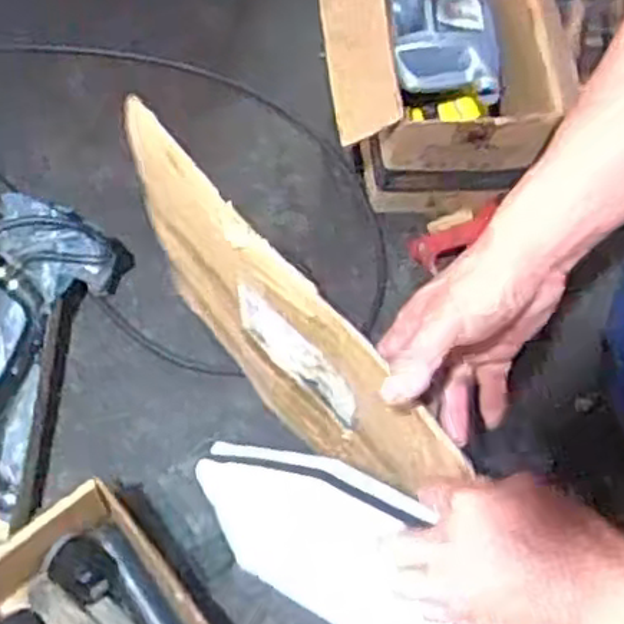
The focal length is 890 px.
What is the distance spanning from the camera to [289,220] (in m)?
1.663

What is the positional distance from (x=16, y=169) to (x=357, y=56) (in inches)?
27.81

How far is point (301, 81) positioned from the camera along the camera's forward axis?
1903 millimetres

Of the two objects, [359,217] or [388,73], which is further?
[359,217]

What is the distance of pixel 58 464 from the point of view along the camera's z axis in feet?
4.652

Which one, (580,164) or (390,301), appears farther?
(390,301)

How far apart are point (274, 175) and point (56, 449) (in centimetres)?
67.1

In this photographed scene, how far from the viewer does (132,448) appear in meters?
1.471

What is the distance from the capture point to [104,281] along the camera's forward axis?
5.011 ft

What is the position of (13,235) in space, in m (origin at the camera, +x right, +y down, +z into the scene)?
(-0.495, -0.126, 1.434)

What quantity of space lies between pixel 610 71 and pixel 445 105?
3.954 ft

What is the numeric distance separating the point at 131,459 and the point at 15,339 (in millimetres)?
277

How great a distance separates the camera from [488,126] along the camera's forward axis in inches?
60.11

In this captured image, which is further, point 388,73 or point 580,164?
point 388,73

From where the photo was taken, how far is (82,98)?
1.727 meters

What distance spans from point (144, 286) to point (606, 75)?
45.91 inches

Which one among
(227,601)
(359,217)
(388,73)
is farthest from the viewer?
(359,217)

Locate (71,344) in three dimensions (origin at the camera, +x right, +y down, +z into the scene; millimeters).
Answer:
(-412, 55, 1499)

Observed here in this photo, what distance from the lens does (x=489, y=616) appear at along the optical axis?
1.795ft

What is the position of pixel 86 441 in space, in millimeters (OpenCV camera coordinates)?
(-370, 209, 1452)

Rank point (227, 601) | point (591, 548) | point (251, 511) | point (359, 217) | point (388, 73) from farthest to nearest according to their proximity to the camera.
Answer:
point (359, 217) → point (388, 73) → point (227, 601) → point (251, 511) → point (591, 548)

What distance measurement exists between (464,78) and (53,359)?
34.12 inches

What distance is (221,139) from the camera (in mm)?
1761
